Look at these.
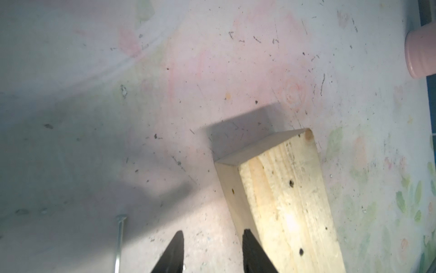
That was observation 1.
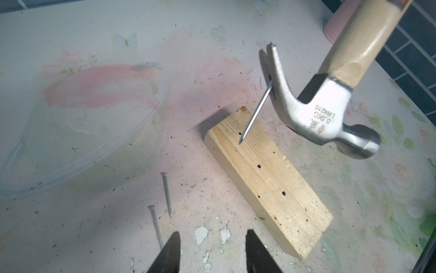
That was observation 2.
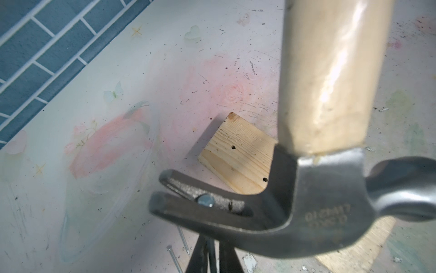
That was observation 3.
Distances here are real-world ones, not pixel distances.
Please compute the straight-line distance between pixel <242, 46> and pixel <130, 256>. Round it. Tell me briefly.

As the crow flies, pixel <242, 46> to pixel <130, 256> is 37 centimetres.

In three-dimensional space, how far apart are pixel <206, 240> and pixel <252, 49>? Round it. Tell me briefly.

From pixel <206, 240> to pixel <252, 49> it is 29 centimetres.

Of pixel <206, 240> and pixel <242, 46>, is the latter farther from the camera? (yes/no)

yes

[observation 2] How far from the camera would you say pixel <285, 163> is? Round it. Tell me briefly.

The distance between the lens and pixel <285, 163> is 23 centimetres.

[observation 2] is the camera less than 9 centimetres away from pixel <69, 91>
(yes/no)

no

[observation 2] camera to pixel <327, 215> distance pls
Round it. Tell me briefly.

The scene depth at pixel <327, 215> is 22 centimetres.

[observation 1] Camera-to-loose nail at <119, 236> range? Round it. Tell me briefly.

The loose nail at <119, 236> sits 10 centimetres from the camera.

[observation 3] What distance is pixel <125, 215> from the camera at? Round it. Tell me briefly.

The distance between the lens and pixel <125, 215> is 24 centimetres.

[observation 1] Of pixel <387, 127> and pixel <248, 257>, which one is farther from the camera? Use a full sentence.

Of the two, pixel <248, 257> and pixel <387, 127>, the farther is pixel <387, 127>.

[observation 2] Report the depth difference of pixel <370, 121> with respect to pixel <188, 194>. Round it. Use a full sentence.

Relative to the camera, pixel <370, 121> is deeper than pixel <188, 194> by 13 centimetres.

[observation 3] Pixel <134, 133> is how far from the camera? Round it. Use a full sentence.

The estimated depth of pixel <134, 133> from the camera is 27 centimetres.

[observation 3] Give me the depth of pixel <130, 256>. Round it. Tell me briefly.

The depth of pixel <130, 256> is 22 centimetres.

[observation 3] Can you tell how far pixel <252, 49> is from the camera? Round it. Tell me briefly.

The camera's distance to pixel <252, 49> comes out to 27 centimetres.

